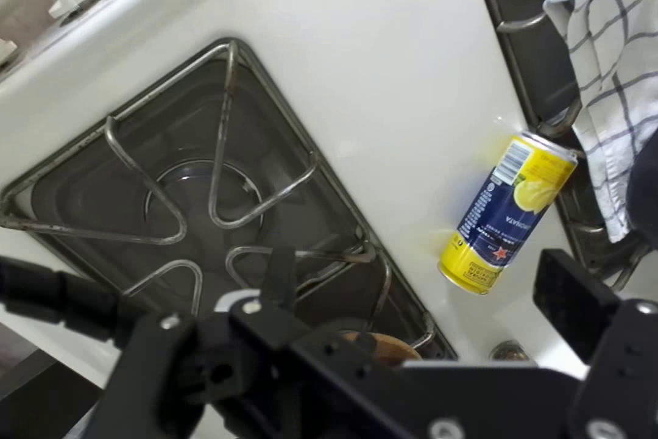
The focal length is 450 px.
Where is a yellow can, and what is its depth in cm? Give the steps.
Position in the image: (505, 213)
Endpoints: (460, 287), (550, 142)
Size in the image = √((550 − 460)² + (287 − 142)²) = 171 px
Real size ≈ 14.6 cm
Distance from the camera = focal length × real size / size in the image = 450 × 14.6 / 171 = 38.4 cm
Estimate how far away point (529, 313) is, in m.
0.526
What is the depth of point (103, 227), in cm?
36.0
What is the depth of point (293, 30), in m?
0.323
